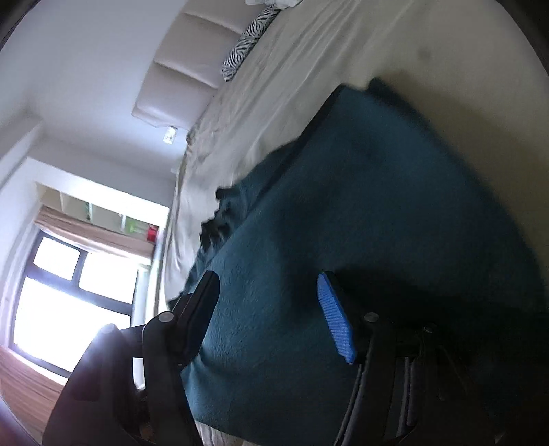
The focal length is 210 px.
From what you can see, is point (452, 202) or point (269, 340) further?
point (269, 340)

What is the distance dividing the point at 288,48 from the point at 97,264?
2.970 meters

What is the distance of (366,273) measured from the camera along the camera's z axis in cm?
10.9

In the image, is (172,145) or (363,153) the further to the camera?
(172,145)

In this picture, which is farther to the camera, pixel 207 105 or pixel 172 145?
pixel 172 145

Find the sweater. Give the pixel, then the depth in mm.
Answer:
[343, 223], 134 mm

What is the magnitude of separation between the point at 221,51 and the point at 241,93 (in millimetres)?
1002

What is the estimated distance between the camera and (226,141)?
1.640ft

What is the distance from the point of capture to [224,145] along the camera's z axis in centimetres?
50.1

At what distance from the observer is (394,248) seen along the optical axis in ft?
0.327

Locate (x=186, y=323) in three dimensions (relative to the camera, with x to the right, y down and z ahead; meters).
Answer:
(-0.032, 0.039, 0.069)

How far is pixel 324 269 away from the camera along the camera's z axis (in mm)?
134

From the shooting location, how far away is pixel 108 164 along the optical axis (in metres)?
1.800

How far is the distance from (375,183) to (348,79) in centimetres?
12.6

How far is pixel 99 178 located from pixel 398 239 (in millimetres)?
2459

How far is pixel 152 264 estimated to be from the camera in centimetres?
213.5

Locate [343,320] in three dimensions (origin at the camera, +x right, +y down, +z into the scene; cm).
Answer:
(2.9, 4.0, 7.5)

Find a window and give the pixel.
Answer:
(69, 292)

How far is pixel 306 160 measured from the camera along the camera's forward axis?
18.0cm
